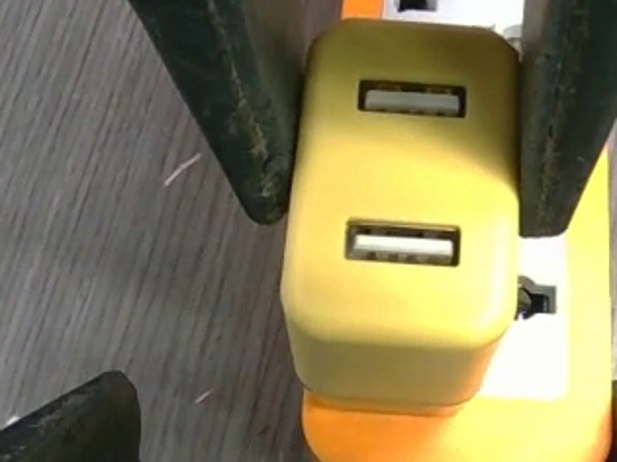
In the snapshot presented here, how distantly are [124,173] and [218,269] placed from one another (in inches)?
1.16

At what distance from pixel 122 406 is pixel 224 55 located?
3.12 inches

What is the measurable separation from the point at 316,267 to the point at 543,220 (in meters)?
0.028

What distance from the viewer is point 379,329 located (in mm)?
89

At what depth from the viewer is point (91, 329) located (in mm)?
172

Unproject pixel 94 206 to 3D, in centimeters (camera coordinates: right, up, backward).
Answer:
(-4.4, 0.5, -18.1)

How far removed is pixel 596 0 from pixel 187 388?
4.71 inches

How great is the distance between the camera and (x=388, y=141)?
0.096 metres

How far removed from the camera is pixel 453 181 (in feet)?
0.307

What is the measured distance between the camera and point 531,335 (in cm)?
12.5

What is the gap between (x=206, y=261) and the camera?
176 millimetres

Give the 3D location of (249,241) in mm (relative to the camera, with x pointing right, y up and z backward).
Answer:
(-12, -2, -178)

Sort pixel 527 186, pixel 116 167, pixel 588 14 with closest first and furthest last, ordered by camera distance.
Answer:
pixel 588 14 < pixel 527 186 < pixel 116 167

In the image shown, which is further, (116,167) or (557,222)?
(116,167)

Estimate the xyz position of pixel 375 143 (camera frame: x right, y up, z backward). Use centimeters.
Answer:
(0.8, 1.0, -9.6)

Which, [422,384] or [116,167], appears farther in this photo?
[116,167]

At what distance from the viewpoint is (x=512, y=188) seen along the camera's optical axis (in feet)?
0.307

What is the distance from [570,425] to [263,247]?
0.259 ft

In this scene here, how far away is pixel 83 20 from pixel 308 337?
0.131 metres

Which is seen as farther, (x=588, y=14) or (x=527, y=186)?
(x=527, y=186)

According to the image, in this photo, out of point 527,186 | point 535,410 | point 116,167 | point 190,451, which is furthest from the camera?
point 116,167

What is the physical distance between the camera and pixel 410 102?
10.0cm

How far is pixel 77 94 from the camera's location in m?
0.191
